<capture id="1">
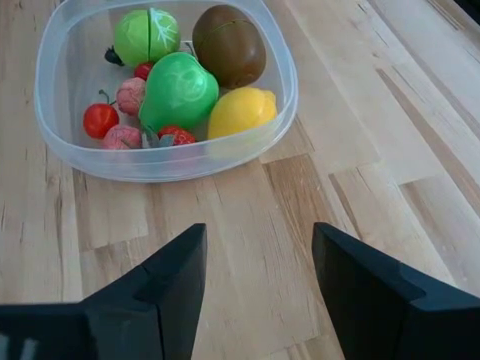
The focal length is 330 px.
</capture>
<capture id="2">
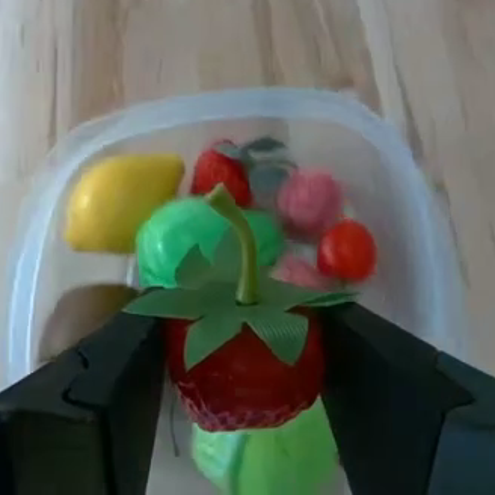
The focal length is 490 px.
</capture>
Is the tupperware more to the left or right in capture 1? Left.
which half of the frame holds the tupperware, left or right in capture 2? Right.
